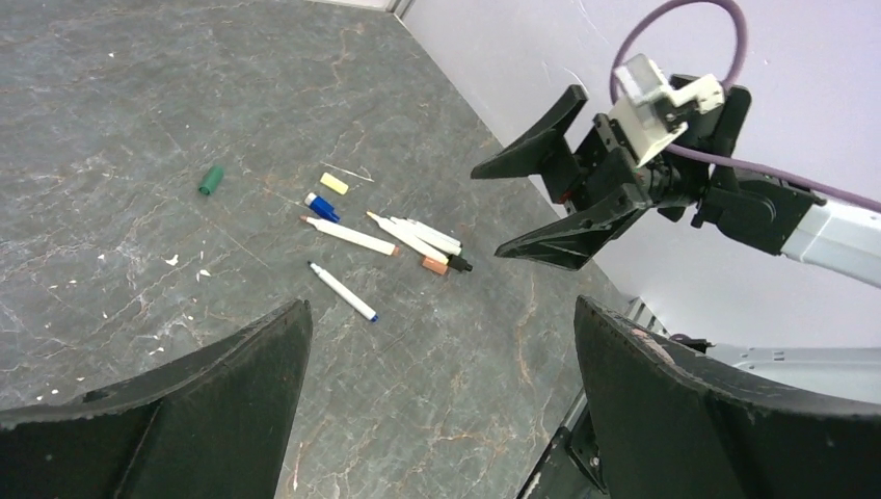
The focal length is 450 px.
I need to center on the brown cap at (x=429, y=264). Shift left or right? left
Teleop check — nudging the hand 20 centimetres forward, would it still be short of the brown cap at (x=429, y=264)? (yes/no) Yes
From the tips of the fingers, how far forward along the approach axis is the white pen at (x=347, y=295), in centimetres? 16.4
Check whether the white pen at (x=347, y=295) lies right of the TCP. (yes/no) No
